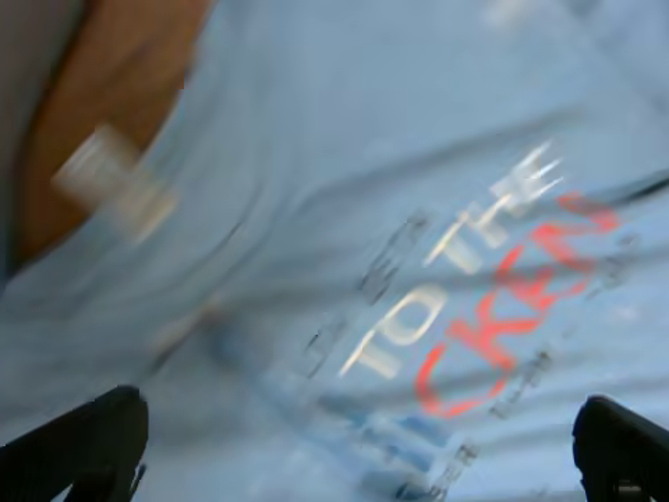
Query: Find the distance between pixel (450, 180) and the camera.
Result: roughly 260 millimeters
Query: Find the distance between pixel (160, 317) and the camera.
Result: roughly 242 millimeters
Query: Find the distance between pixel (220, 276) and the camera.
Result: roughly 244 millimeters
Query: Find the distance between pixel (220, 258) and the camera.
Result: roughly 242 millimeters
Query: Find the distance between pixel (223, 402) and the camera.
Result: roughly 258 millimeters
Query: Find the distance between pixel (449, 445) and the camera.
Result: roughly 295 millimeters
